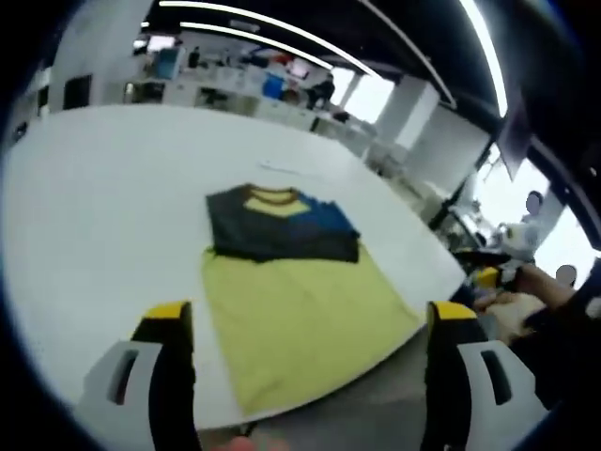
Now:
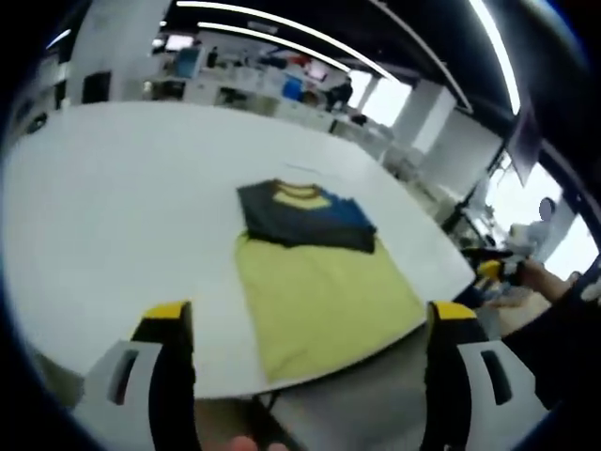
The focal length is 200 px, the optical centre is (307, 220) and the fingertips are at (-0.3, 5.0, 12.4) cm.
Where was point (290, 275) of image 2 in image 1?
[263, 295]
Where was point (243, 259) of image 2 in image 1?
[210, 278]
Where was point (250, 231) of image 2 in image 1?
[217, 247]
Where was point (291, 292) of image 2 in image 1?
[264, 314]
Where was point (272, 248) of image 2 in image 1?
[242, 264]
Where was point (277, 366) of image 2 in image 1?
[252, 396]
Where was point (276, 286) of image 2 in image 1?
[247, 308]
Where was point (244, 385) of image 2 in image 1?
[218, 417]
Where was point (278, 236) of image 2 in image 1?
[249, 250]
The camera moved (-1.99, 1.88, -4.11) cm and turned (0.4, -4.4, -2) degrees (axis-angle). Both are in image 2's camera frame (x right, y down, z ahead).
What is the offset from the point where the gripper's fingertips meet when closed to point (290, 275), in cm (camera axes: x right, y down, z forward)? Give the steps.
Match in image 1: (263, 295)
Lens distortion: too large to triangulate
Estimated depth ~ 32.3 cm
Right of the camera ~ -2.9 cm
Down from the camera ~ 9.2 cm
Offset = (right, down, depth) - fingertips = (-2.9, 9.2, 32.3) - (-0.3, 5.0, 12.4) = (-2.6, 4.2, 19.9) cm
Between the fingers? no
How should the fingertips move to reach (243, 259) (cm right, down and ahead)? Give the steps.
Match in image 1: (210, 278)
Lens distortion: too large to triangulate
Estimated depth ~ 30.6 cm
Right of the camera ~ -10.3 cm
Down from the camera ~ 6.3 cm
Offset = (right, down, depth) - fingertips = (-10.3, 6.3, 30.6) - (-0.3, 5.0, 12.4) = (-10.0, 1.3, 18.2) cm
Between the fingers? no
